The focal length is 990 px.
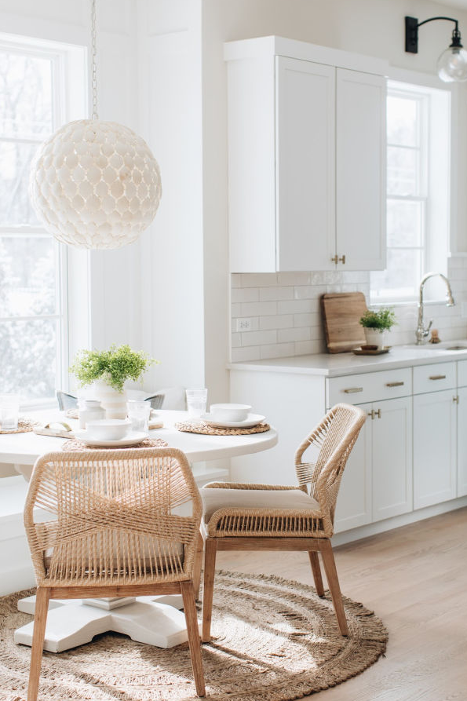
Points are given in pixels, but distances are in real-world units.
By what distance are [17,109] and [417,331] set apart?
2722 mm

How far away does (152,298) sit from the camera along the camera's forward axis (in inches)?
198

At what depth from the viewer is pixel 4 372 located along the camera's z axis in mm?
4660

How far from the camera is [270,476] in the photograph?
15.9 ft

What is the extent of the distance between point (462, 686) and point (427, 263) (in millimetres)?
3642

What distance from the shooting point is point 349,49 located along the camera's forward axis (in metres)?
5.50

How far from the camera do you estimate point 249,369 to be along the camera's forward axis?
16.1ft

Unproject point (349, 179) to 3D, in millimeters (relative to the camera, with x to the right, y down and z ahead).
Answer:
(602, -887, 5119)

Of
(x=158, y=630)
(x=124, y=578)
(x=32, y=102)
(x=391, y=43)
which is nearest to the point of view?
(x=124, y=578)

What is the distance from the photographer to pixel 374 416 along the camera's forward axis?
4.83 m

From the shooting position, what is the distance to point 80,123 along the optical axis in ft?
10.7

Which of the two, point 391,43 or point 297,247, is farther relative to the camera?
point 391,43

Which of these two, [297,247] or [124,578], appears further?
[297,247]

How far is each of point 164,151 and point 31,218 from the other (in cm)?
75

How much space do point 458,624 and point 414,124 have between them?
354 cm

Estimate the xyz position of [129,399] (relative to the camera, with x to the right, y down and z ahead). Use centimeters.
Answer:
(-49, 23, 474)

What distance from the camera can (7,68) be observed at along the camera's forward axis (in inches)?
181

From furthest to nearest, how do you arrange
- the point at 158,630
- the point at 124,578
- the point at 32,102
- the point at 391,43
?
1. the point at 391,43
2. the point at 32,102
3. the point at 158,630
4. the point at 124,578

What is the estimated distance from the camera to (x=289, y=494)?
3.66 metres

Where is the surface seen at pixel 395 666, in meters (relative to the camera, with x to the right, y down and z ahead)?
(0.54, 1.06, 3.32)

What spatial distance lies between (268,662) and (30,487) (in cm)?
105

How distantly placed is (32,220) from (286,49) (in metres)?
1.46
